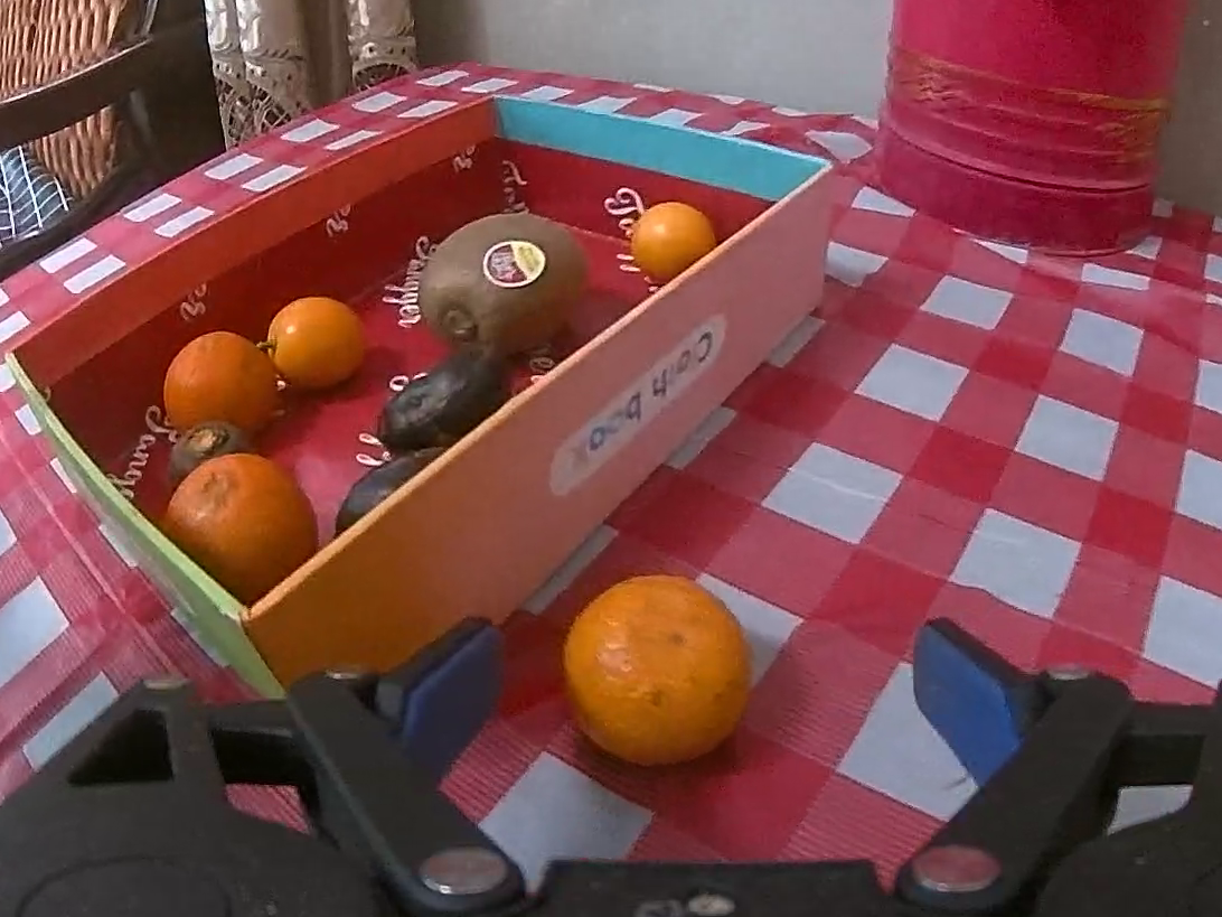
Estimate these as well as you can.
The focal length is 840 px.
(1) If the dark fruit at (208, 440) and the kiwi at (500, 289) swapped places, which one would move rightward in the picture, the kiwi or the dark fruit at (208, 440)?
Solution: The dark fruit.
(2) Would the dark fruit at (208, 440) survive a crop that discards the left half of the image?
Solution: No.
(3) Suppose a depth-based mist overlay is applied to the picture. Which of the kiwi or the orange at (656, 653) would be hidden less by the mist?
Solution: The orange.
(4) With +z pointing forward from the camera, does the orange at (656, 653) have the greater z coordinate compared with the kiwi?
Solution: No.
